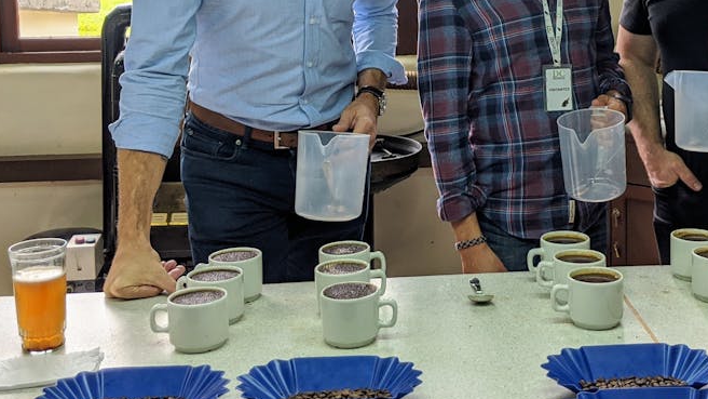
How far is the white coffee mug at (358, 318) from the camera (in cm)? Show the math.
Endpoints: (320, 314), (398, 314)
True size ≈ 12.4 cm
Apparent size = 398 - 320 = 78 px
Focal length ≈ 950 px
Depth = focal length * true size / apparent size = 950 * 12.4 / 78 = 151.0 cm
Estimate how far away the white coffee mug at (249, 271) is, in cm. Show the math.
Endpoints: (246, 246), (246, 303)
True size ≈ 10.3 cm
Apparent size = 303 - 246 = 57 px
Depth = focal length * true size / apparent size = 950 * 10.3 / 57 = 171.7 cm
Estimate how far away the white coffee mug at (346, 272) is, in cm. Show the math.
Endpoints: (314, 280), (386, 272)
True size ≈ 12.6 cm
Apparent size = sqrt((386 - 314)^2 + (280 - 272)^2) = 72 px
Depth = focal length * true size / apparent size = 950 * 12.6 / 72 = 166.2 cm
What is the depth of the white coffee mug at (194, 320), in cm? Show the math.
Endpoints: (149, 320), (229, 320)
True size ≈ 12.4 cm
Apparent size = 229 - 149 = 80 px
Depth = focal length * true size / apparent size = 950 * 12.4 / 80 = 147.2 cm
